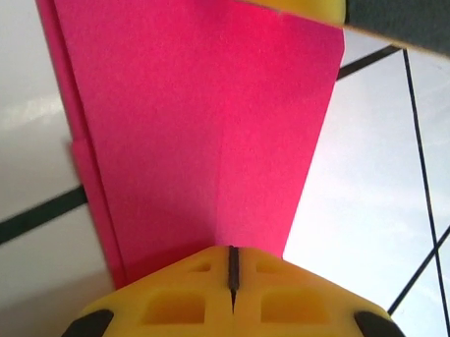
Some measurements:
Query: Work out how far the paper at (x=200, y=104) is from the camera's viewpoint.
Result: 9.5 centimetres
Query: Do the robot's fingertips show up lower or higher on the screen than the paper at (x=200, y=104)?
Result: Lower
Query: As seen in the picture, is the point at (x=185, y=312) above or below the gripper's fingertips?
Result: Below
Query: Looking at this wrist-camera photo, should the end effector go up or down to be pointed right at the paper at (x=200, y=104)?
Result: Up
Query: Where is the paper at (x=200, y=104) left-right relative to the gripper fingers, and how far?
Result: Left 0.8 centimetres
